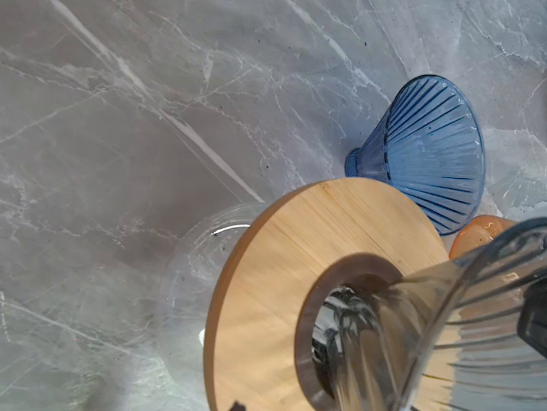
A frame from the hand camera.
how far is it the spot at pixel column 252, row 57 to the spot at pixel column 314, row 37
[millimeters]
56
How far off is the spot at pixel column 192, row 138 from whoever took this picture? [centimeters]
25.4
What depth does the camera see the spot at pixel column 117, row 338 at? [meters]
0.233
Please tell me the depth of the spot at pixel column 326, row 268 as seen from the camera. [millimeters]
149
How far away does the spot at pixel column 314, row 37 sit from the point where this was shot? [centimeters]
29.5
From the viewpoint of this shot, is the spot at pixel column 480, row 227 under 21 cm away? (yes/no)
No.
